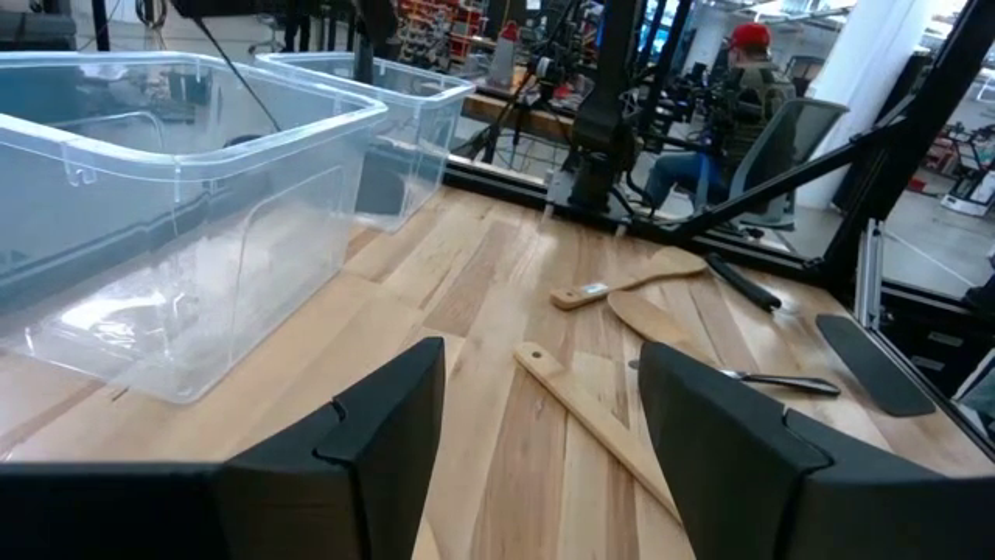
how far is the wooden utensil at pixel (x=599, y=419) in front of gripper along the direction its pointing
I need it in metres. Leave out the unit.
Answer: 0.212
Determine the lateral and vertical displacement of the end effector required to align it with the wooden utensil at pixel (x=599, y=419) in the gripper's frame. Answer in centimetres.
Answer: 6.0 right, then 16.0 down
